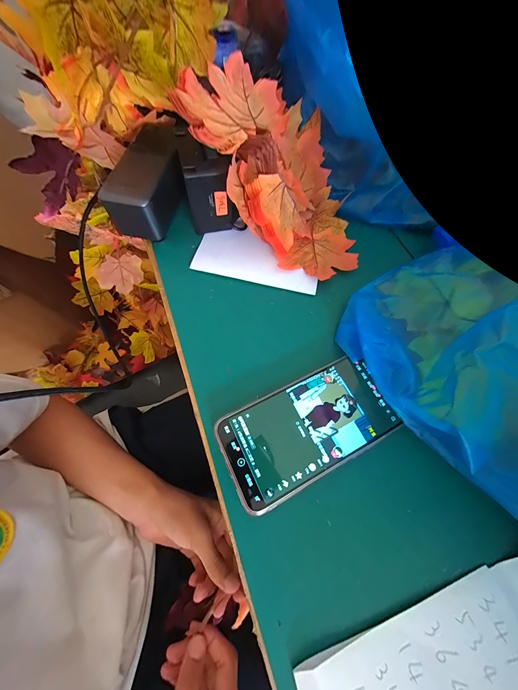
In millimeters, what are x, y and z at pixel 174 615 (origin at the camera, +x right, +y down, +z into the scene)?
(-98, 313, 280)

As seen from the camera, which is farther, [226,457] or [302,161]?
[302,161]

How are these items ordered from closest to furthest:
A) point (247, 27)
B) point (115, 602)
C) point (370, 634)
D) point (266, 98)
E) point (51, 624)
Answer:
point (370, 634)
point (51, 624)
point (115, 602)
point (266, 98)
point (247, 27)

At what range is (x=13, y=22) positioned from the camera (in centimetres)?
27.5

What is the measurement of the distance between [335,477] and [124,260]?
448 mm

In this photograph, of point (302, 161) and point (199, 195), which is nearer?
point (199, 195)

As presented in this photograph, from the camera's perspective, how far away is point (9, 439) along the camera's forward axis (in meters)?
0.24

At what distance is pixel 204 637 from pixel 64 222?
52.2 cm

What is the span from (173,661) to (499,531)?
1.074 ft

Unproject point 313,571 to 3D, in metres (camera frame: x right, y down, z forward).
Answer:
(0.041, 0.168, 0.179)

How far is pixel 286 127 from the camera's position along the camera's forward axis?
28.8 centimetres

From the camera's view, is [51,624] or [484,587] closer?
[484,587]

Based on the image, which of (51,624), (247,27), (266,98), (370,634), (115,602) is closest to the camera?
(370,634)

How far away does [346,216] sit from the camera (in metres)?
0.31

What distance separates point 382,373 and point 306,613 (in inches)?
7.24

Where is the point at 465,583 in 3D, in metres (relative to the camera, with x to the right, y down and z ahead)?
(0.151, 0.174, 0.177)

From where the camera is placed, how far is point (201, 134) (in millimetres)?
212

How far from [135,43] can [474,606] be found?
56.7 centimetres

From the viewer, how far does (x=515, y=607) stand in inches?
6.74

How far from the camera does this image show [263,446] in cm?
19.9

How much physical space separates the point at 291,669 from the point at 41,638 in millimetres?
206

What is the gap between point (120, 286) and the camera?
43.2 centimetres

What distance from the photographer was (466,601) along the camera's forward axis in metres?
0.17
